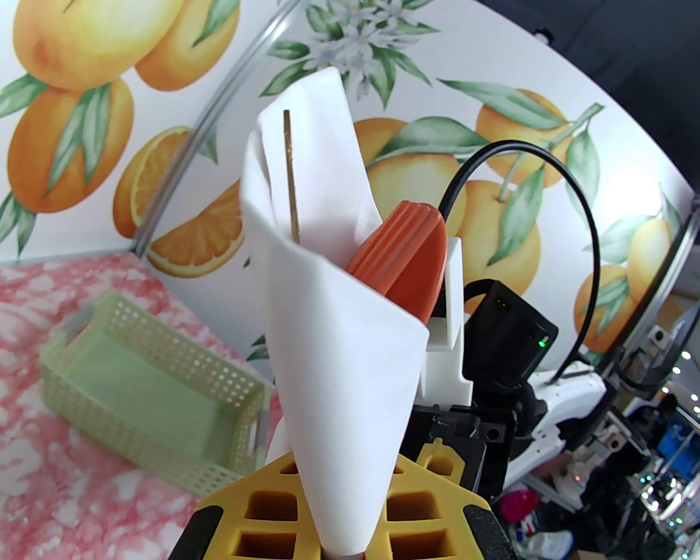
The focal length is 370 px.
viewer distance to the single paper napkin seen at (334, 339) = 5 centimetres
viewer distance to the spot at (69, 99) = 39 centimetres
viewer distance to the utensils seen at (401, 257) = 6 centimetres
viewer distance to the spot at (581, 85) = 56 centimetres
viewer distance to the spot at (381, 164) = 68 centimetres
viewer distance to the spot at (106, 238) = 69 centimetres
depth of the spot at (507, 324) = 21 centimetres
